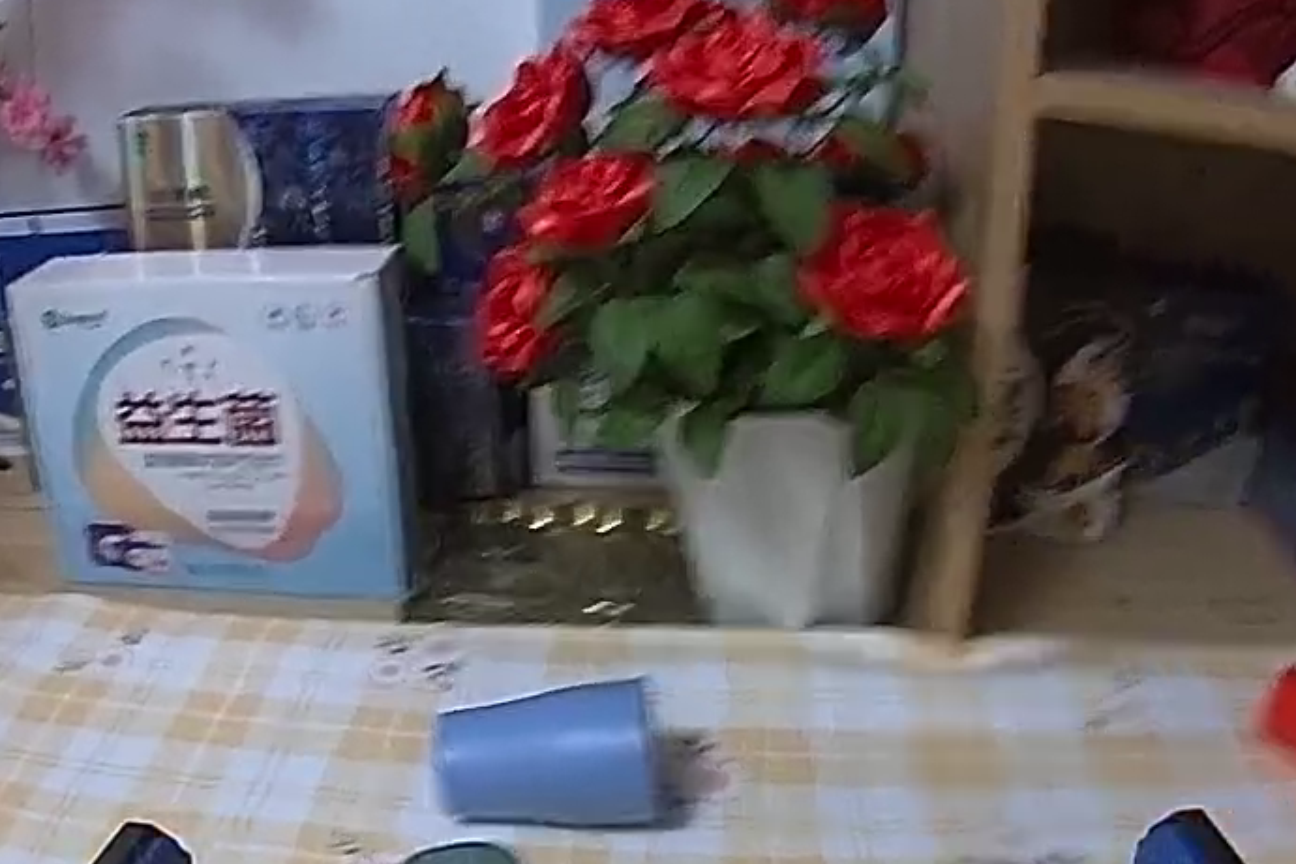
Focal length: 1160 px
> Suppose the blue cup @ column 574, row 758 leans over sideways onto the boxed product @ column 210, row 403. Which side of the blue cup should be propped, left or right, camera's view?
left
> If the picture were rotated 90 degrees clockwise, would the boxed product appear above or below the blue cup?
above
